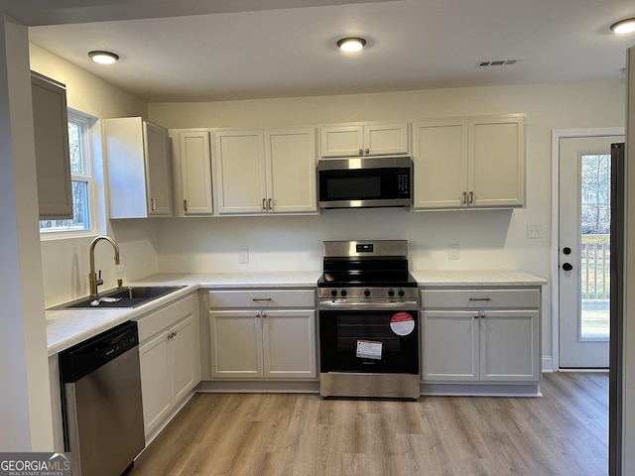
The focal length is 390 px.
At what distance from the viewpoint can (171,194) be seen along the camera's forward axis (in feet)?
10.9

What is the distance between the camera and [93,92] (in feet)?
9.37

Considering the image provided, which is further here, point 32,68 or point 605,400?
point 605,400

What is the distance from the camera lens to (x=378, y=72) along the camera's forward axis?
295 cm

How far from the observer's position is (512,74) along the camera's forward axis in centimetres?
309

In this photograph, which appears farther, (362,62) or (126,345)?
(362,62)

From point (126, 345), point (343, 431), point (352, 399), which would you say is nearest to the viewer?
point (126, 345)

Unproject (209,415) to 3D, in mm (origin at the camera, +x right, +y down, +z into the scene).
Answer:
(-776, 1277, 2814)

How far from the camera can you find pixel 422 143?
314cm

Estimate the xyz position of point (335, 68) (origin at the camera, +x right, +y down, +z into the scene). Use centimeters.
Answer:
(13, -123, 284)

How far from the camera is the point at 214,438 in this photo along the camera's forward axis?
249 centimetres

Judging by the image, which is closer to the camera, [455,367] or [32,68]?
[32,68]

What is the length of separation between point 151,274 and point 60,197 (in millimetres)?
1743

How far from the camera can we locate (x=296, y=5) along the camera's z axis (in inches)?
57.2

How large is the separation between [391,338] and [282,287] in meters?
0.92

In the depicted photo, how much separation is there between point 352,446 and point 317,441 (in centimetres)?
22

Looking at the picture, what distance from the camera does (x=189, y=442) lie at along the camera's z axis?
8.05ft

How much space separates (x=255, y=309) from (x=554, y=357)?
2621mm

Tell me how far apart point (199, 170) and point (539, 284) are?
2.82 metres

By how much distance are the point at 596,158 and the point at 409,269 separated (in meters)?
1.83

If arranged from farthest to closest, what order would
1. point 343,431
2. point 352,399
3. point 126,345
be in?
point 352,399 → point 343,431 → point 126,345

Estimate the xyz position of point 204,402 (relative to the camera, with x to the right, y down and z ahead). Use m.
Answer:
(-0.87, 1.28, 3.03)

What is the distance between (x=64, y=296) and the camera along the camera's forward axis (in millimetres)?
2473
